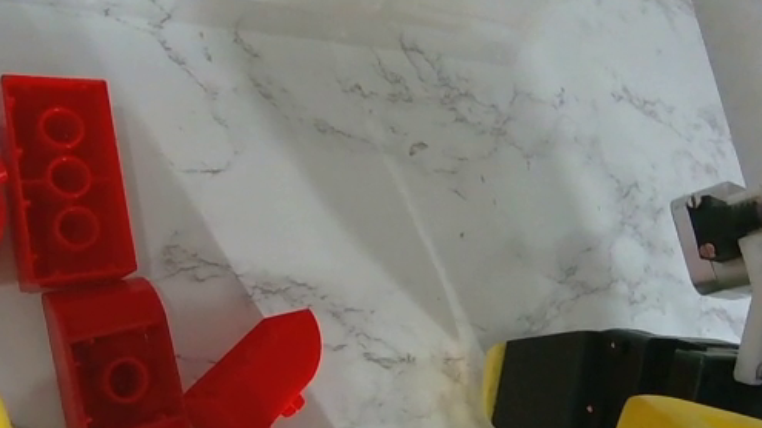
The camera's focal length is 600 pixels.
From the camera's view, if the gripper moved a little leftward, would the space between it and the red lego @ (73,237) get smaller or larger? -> smaller
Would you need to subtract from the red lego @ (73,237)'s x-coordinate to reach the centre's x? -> no
